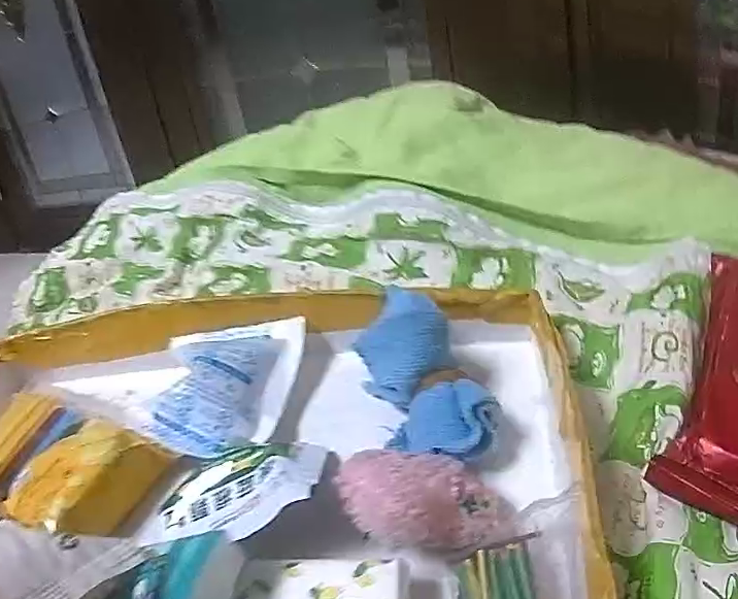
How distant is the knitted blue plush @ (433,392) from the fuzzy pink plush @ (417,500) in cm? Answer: roughly 5.2 cm
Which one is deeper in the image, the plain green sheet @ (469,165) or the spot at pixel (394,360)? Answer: the plain green sheet @ (469,165)
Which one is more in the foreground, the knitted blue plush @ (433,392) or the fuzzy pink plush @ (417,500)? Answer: the fuzzy pink plush
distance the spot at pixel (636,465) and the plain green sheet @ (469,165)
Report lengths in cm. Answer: roughly 23.1 cm
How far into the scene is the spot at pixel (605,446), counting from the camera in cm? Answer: roughly 24.3 cm
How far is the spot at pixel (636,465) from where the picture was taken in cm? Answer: roughly 23.0 cm
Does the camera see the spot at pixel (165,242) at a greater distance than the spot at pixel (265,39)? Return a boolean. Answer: false
